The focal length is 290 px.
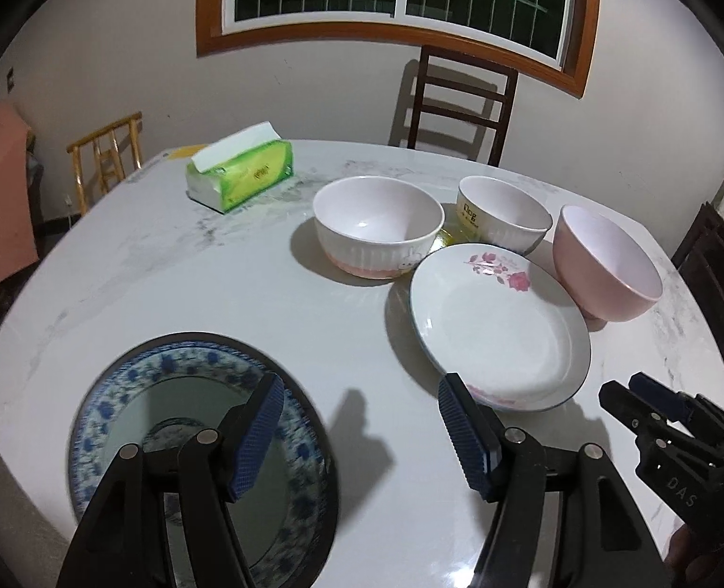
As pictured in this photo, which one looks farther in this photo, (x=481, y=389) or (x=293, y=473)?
(x=481, y=389)

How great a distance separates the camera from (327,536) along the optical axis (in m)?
0.108

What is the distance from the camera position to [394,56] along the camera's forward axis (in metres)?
0.776

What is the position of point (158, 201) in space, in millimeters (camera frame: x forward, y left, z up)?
(367, 324, 151)

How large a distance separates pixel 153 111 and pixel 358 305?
139.8cm

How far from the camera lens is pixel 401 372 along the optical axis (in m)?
0.207

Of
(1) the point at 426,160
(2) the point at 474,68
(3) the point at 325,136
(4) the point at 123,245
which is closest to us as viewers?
(4) the point at 123,245

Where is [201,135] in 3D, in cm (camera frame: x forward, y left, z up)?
(98.3, 69.1, 68.8)

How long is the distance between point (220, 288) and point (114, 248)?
0.218 m

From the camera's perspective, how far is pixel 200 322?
222 mm

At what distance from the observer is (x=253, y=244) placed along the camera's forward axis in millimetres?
296

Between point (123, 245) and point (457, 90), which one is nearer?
point (123, 245)

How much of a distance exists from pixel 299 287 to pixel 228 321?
0.070 m

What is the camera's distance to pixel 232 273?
265 mm

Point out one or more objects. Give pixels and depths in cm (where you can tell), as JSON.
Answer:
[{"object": "white-and-yellow bowl", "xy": [503, 213]}, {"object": "white rabbit bowl", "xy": [377, 227], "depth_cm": 30.3}, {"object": "bamboo chair", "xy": [107, 156]}, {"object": "green tissue pack", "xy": [240, 175], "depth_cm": 32.1}, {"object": "blue-patterned plate", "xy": [126, 407], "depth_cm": 14.7}, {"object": "large pink bowl", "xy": [610, 265]}]

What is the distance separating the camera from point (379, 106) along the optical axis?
92.7 centimetres

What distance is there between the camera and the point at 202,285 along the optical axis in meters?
0.251

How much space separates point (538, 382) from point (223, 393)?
0.237 metres
